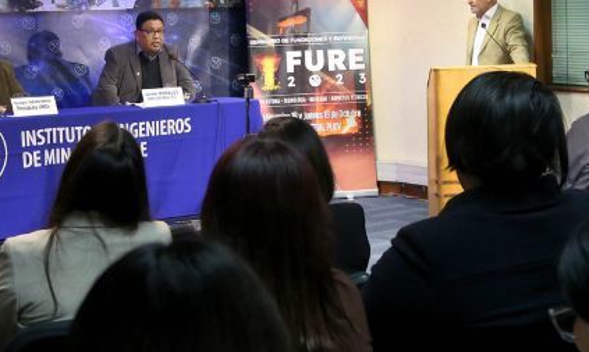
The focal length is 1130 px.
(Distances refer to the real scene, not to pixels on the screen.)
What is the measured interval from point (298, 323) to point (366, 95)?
8.34 metres

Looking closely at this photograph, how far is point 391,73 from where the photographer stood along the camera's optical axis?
1061 centimetres

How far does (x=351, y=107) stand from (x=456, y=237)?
321 inches

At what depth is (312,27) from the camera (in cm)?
1015

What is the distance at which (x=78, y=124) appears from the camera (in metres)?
8.15

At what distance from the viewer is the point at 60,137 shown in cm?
806

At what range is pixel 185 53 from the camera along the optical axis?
1018cm

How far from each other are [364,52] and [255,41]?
3.26 feet

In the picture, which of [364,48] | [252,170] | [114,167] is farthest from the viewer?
[364,48]

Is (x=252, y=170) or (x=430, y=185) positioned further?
(x=430, y=185)

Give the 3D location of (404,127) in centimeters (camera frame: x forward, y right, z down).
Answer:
(1052, 103, -46)

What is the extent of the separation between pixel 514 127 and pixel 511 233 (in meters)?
0.24

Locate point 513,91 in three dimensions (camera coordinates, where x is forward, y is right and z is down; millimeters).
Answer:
(2387, 462, -180)

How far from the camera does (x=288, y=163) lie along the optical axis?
208 cm

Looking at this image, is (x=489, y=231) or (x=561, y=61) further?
(x=561, y=61)

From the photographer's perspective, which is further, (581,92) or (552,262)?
(581,92)

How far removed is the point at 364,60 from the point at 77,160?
25.0 ft

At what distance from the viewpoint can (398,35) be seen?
413 inches

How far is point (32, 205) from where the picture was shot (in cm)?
805

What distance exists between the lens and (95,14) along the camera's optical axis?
9.67 m

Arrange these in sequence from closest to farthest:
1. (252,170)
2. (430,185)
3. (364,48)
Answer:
(252,170) → (430,185) → (364,48)

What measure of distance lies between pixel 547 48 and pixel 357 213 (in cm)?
614

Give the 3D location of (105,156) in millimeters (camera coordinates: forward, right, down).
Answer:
(2730, -460, -48)
